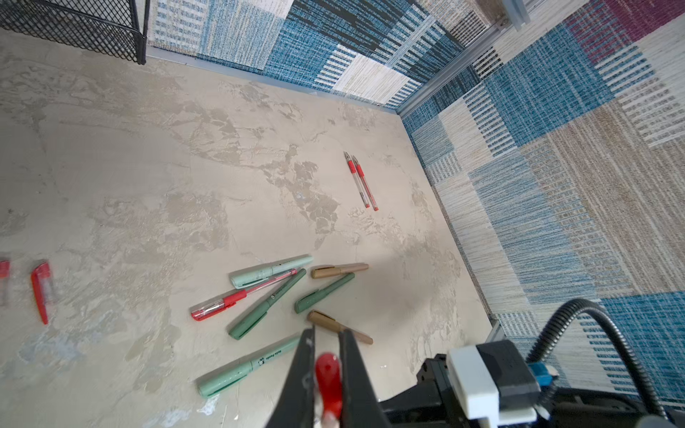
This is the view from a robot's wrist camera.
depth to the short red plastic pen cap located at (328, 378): 7 centimetres
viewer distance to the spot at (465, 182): 78 centimetres
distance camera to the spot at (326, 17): 48 centimetres
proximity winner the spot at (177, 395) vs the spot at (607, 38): the spot at (177, 395)
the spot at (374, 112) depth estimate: 75 centimetres
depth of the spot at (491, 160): 72 centimetres
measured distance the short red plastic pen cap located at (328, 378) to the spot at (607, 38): 87 centimetres
